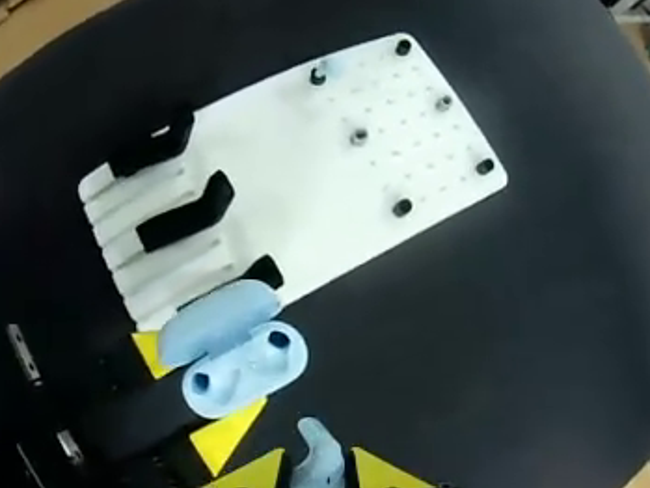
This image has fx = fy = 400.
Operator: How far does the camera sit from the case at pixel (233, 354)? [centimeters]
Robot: 13.8 centimeters
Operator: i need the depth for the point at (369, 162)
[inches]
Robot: 11.0 inches
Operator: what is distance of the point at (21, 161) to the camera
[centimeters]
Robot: 26.0 centimeters
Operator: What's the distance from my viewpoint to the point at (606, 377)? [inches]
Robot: 11.0 inches
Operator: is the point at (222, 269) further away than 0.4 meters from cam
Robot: no
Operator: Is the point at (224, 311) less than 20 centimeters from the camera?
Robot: yes
